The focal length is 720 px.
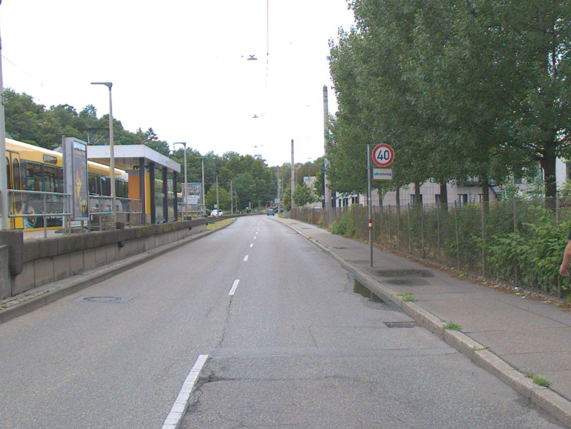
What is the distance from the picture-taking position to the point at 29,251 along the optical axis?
12.8 meters

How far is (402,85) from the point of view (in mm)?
17447

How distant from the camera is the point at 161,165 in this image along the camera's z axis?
30.0 metres

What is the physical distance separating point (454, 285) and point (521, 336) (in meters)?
5.91

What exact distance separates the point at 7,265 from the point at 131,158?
1382 cm

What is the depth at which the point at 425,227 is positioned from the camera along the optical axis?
21289 mm

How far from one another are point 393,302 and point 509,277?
2759 millimetres

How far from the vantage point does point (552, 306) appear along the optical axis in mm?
10671

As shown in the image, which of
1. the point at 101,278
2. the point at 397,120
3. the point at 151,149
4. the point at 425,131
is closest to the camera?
the point at 101,278

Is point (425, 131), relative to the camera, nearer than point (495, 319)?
No

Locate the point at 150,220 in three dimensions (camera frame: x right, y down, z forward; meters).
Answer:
(-5.25, 0.24, 27.91)

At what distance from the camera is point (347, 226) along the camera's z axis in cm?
4005

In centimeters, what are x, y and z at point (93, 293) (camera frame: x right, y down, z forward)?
(-377, 147, 1410)

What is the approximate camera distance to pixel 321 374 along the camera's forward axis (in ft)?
23.4

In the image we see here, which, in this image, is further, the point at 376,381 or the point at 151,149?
the point at 151,149

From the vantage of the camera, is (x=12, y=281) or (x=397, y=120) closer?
(x=12, y=281)

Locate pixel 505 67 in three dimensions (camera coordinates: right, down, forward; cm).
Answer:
(502, -317, 1632)

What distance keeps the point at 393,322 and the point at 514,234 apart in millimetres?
3251

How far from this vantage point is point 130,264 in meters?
19.6

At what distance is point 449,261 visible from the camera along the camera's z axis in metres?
18.7

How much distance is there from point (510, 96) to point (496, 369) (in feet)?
33.9

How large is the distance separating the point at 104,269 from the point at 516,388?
13460 mm

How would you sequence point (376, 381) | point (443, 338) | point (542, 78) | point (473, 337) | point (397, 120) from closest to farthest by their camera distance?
point (376, 381)
point (473, 337)
point (443, 338)
point (542, 78)
point (397, 120)
